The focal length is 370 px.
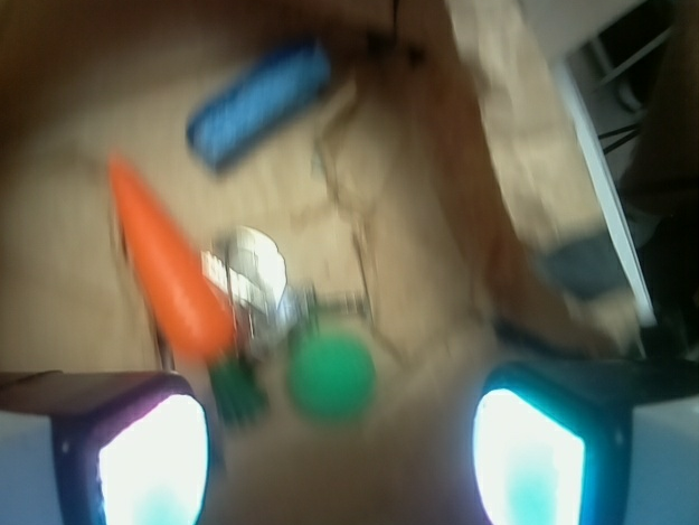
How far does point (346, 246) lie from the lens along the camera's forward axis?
18.9 centimetres

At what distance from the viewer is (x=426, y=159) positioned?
200 millimetres

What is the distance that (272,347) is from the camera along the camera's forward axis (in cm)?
17.5

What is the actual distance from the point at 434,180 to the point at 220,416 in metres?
0.16

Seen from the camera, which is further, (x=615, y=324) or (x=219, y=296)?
(x=219, y=296)

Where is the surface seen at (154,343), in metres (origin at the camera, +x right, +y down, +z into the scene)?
(-0.089, 0.037, 0.162)

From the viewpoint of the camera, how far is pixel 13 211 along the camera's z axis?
15.2 cm

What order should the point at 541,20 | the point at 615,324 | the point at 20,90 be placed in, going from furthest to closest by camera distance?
the point at 541,20
the point at 20,90
the point at 615,324

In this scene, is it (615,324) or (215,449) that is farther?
(215,449)

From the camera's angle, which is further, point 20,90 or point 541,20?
point 541,20

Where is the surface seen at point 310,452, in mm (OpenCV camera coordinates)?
(-19, 92, 174)

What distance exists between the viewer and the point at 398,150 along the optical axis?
19.8 centimetres

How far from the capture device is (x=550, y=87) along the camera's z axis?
0.330 ft

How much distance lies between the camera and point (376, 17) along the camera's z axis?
0.455ft

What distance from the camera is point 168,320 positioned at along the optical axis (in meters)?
0.15

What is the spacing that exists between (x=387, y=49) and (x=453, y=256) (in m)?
0.11

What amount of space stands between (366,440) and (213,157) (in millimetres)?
154

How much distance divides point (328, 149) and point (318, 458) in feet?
0.51

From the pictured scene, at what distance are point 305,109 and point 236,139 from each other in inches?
1.65

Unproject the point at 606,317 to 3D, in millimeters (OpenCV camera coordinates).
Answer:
(67, 14, 94)

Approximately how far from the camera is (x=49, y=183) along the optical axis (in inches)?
6.16

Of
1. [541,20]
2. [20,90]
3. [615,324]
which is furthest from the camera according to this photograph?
[541,20]

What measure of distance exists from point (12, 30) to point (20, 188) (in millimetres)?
70
